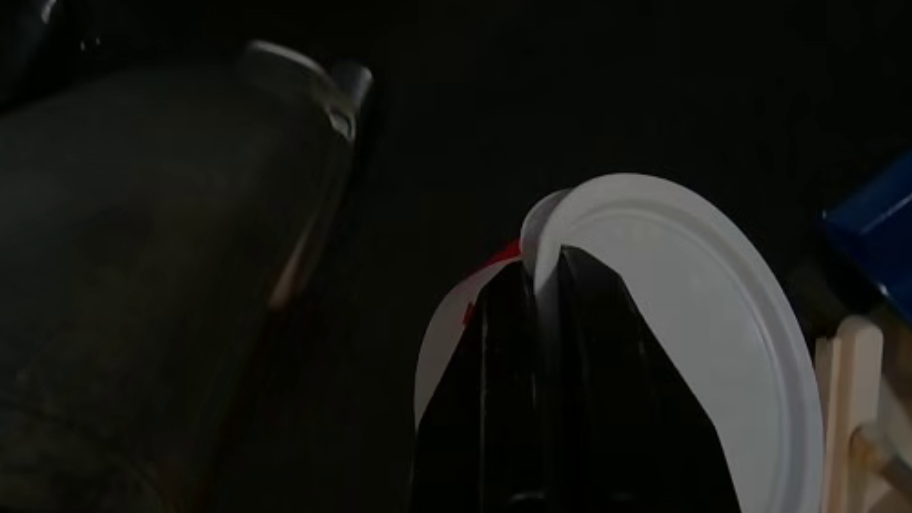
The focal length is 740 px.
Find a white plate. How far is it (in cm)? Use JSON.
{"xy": [696, 326], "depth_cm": 13.7}
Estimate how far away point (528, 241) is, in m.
0.104
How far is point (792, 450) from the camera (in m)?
0.133
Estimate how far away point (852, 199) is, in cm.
68.0
